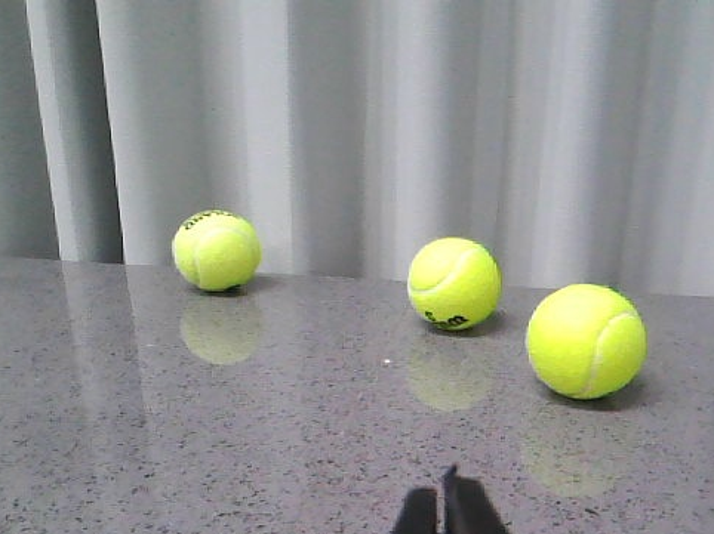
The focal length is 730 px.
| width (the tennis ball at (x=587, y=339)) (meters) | 0.065 |
